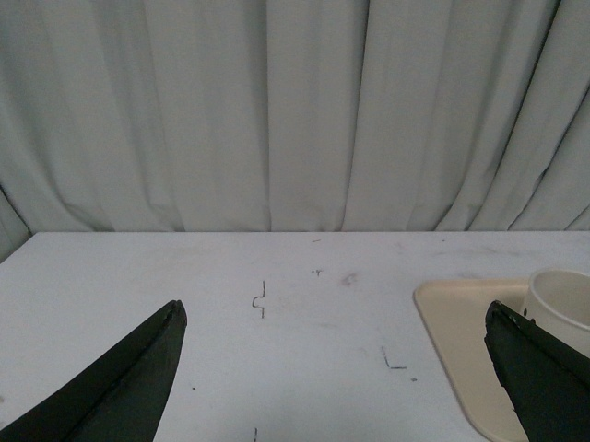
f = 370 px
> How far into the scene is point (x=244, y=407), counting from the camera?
I'd estimate 35.0 cm.
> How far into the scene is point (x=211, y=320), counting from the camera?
I'd estimate 44.8 cm.
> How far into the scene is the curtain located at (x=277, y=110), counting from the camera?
I'd estimate 48.2 cm.
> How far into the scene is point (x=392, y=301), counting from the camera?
I'd estimate 47.7 cm.
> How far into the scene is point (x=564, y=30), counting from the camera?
I'd estimate 44.0 cm.
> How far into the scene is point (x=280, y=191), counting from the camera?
I'd estimate 55.7 cm.
